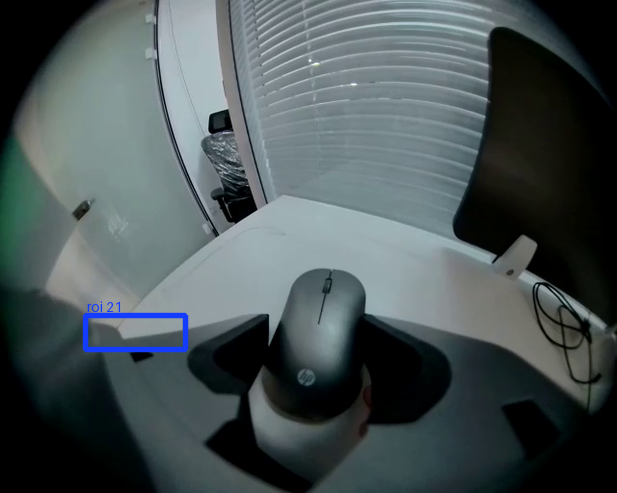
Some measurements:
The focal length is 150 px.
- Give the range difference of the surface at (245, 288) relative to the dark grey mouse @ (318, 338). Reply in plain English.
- The surface at (245, 288) sits 0.066 meters further back.
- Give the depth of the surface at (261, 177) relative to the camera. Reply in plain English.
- That's 0.331 meters.
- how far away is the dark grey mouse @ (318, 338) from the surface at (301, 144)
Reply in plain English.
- Roughly 0.287 meters.
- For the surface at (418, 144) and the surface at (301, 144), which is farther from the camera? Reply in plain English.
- Looks like the surface at (301, 144).
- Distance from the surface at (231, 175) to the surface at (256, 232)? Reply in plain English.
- That's roughly 1.116 meters.
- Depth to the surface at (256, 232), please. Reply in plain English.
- Approximately 0.215 meters.
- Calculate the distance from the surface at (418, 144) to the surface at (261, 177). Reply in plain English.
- Roughly 0.325 meters in a straight line.
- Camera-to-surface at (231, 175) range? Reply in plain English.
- Somewhere near 1.018 meters.
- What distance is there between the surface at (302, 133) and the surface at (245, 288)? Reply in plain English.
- 0.261 meters
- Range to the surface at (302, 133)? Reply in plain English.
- The camera is 0.219 meters from the surface at (302, 133).
